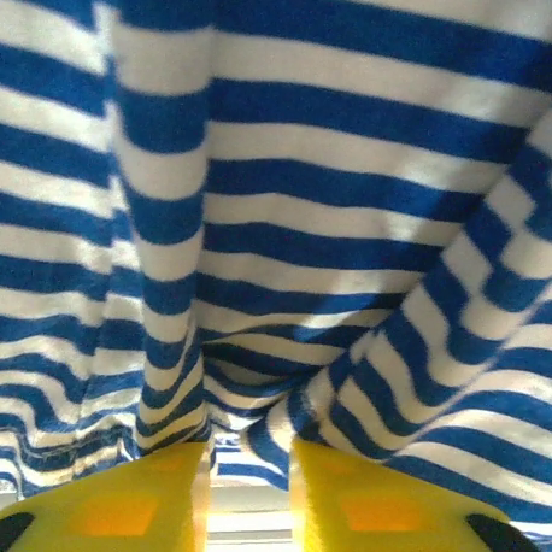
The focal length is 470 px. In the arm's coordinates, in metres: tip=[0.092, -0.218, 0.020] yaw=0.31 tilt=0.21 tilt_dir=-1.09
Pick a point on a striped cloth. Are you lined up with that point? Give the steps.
Striped cloth: pixel (245, 225)
Going straight down, the gripper lands at: (247, 446)
Offset right in the picture ≈ 0.000 m
Offset up in the picture ≈ 0.050 m
Picture right, in the arm's axes = (cos(yaw), sin(yaw)) = (cos(0.31), sin(0.31)) = (0.952, 0.305)
Picture up, in the arm's axes = (-sin(yaw), cos(yaw)) = (-0.305, 0.952)
Move = offset right × picture right + offset up × picture up = 0.000 × (0.952, 0.305) + 0.050 × (-0.305, 0.952) = (-0.015, 0.048) m
New position = tip + move = (0.092, -0.218) + (-0.015, 0.048) = (0.077, -0.170) m
Length of the move = √((-0.015)² + 0.048²) = 0.050 m
Lined up (within 0.02 m)? 0.050 ≥ 0.02, so no
